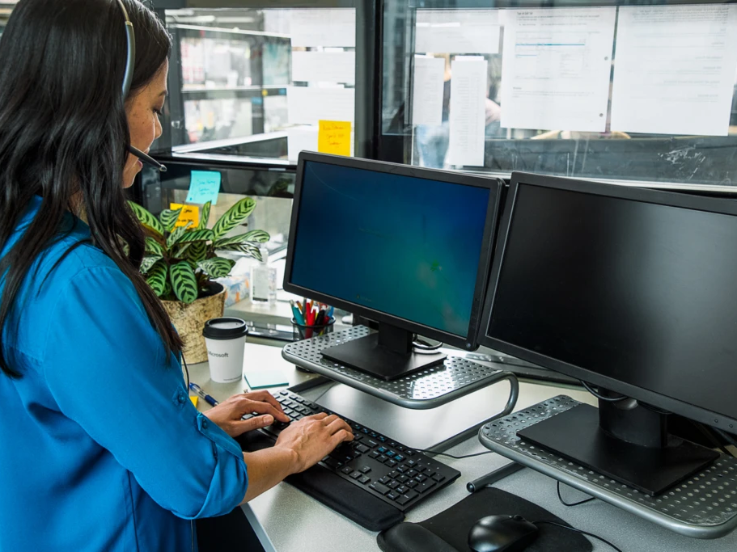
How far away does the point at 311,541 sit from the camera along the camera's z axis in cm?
103

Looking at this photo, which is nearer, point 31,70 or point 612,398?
point 31,70

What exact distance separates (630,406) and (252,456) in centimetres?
58

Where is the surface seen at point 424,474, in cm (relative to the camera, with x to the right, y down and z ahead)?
(9, 32, 117)

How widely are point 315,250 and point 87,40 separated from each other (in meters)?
0.72

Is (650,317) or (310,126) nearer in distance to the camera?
(650,317)

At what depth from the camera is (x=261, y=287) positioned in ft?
6.54

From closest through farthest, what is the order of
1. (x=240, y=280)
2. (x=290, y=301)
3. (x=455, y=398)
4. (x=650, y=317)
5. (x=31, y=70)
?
(x=31, y=70)
(x=650, y=317)
(x=455, y=398)
(x=290, y=301)
(x=240, y=280)

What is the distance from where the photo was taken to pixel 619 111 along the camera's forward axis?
152 cm

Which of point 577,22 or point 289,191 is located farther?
point 289,191

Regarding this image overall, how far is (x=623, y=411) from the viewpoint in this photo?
3.74 ft

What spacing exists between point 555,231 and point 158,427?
67 cm

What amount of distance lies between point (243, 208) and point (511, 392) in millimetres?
780

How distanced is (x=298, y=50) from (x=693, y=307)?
116cm

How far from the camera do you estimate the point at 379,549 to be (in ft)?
3.33

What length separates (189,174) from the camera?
1978 millimetres

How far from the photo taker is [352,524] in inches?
42.3

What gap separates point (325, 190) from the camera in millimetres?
1481

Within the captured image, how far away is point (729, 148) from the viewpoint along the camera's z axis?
1.47 metres

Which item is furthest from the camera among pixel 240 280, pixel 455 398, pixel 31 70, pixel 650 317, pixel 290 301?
pixel 240 280

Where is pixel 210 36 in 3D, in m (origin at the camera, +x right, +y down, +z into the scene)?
(-0.42, -0.63, 1.94)

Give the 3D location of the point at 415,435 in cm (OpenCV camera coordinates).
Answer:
(9, 30, 137)

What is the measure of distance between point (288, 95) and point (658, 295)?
1.10 m
